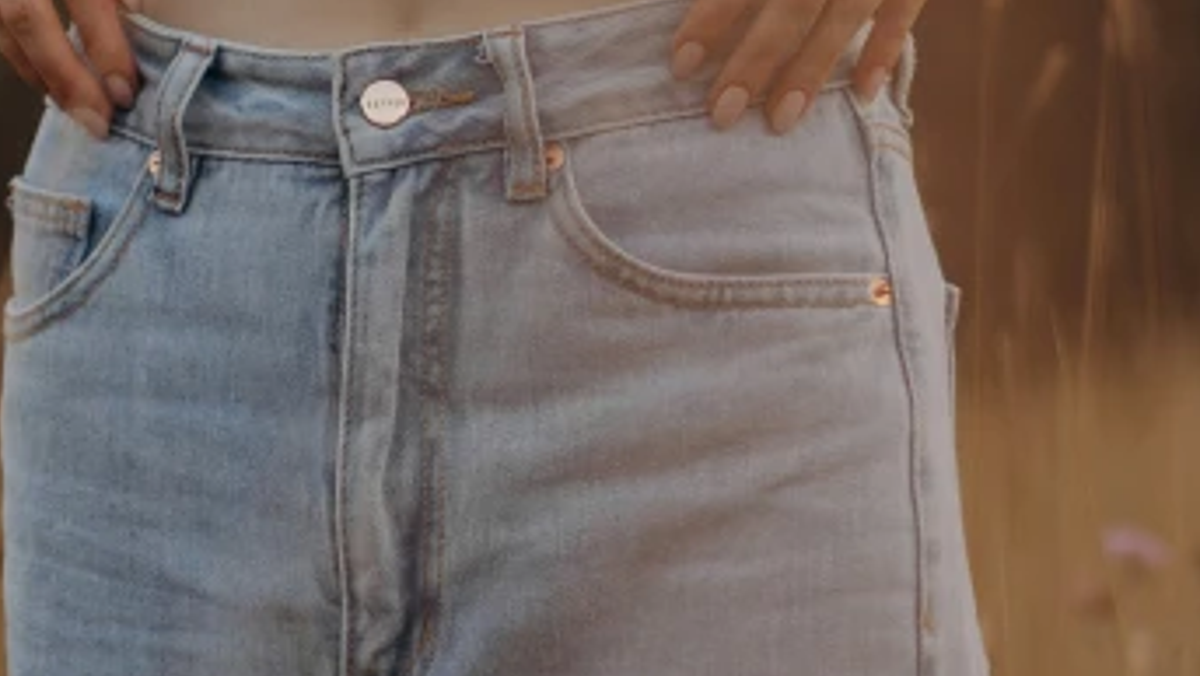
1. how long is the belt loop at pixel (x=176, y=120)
0.06 meters
